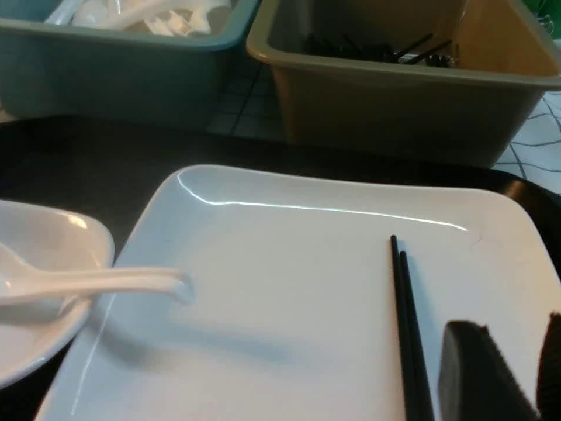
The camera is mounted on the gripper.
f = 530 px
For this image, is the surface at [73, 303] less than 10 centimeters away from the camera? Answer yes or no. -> no
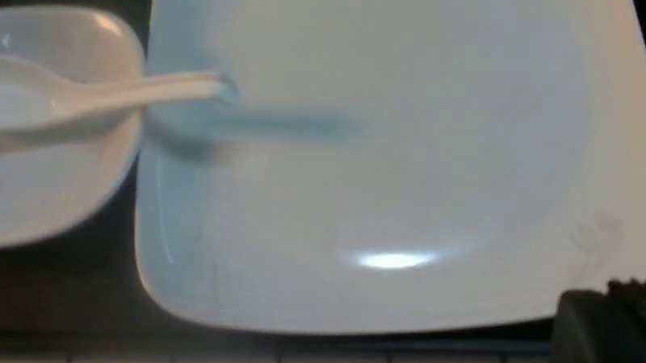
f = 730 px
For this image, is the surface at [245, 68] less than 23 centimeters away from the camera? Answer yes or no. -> no
